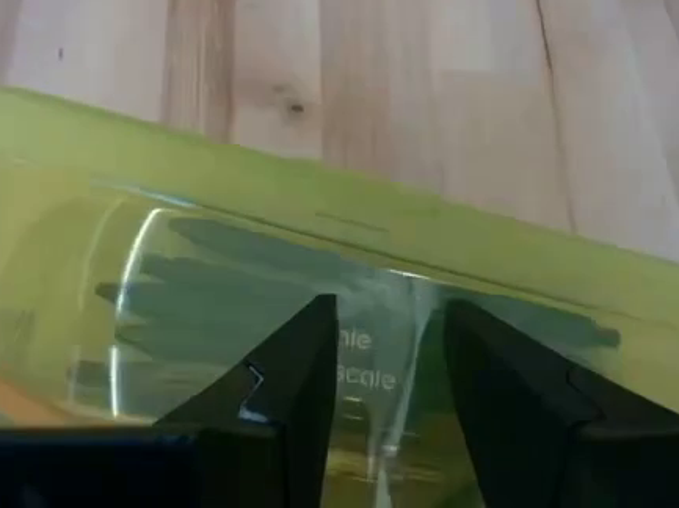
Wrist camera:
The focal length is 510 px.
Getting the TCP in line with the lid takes 7.0cm to the left and 1.2cm up.
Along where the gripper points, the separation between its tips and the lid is 1.1cm.
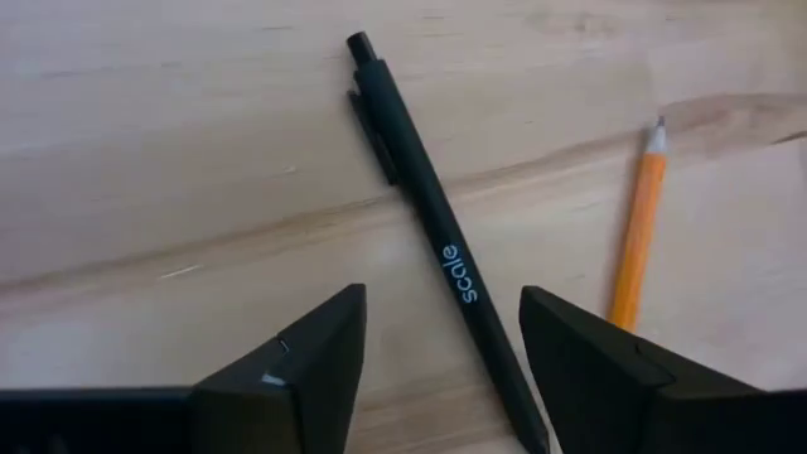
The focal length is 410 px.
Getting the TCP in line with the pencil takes 7.6cm to the right and 3.0cm up.
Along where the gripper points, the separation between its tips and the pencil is 4.6cm.
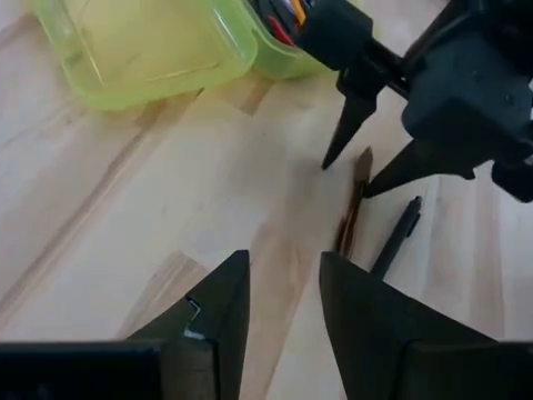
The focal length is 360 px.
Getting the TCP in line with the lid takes 9.5cm to the left and 7.2cm up.
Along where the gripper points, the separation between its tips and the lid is 20.6cm.
